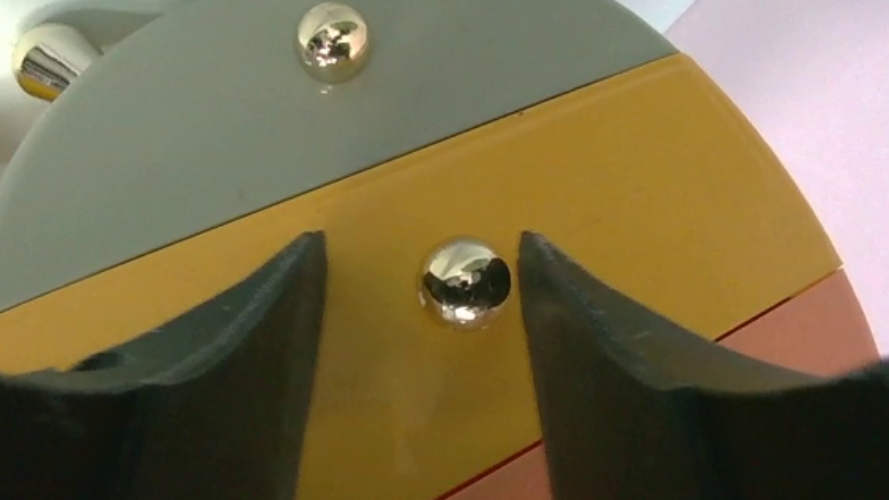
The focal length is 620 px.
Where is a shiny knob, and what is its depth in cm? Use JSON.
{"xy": [464, 280], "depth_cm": 13.6}
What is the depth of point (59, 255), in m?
0.142
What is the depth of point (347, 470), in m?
0.122
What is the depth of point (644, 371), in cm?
6.4
